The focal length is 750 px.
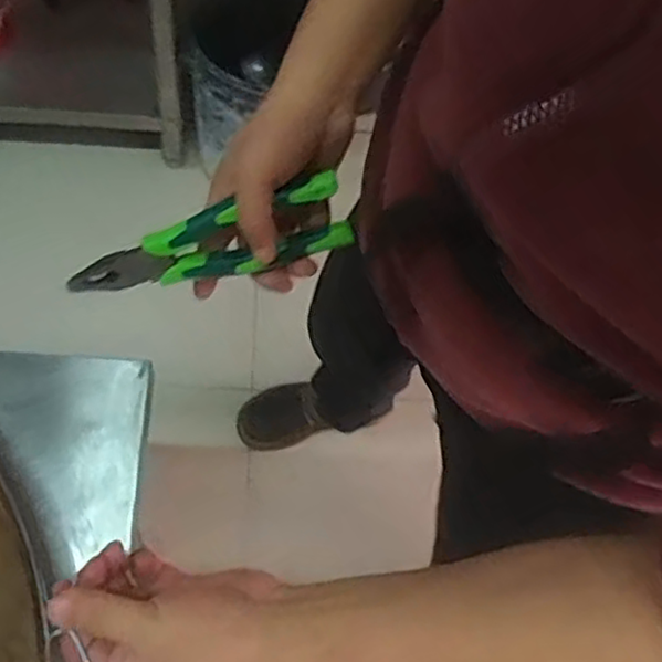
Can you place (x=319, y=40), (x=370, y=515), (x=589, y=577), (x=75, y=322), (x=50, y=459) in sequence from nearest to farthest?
(x=589, y=577) → (x=319, y=40) → (x=50, y=459) → (x=370, y=515) → (x=75, y=322)

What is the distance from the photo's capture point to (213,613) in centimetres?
42.0

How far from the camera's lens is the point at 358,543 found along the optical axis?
124.3 cm

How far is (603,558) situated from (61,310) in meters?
1.38

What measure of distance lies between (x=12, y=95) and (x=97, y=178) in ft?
0.89

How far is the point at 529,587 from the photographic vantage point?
391 millimetres

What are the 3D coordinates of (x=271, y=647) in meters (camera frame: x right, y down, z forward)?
(-0.033, 0.159, 0.409)

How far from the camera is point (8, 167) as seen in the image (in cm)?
150.0

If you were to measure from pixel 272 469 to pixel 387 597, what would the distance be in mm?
917

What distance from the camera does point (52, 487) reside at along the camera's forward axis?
0.53 meters

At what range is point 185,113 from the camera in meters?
1.30

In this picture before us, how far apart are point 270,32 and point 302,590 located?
1.23 m

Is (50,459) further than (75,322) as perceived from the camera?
No

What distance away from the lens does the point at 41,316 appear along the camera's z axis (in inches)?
61.20

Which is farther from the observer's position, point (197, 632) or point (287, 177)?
point (287, 177)

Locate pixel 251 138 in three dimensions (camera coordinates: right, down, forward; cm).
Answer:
(-5.1, -12.2, 46.2)

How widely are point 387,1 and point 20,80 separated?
45.81 inches

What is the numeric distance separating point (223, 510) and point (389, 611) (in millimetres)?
907

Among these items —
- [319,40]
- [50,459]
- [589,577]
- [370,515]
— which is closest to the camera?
[589,577]

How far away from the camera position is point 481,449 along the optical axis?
830 millimetres

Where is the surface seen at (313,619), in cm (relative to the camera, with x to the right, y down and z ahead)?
(-1.2, 14.7, 41.5)

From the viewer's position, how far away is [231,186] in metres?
0.49

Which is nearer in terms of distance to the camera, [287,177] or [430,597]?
[430,597]
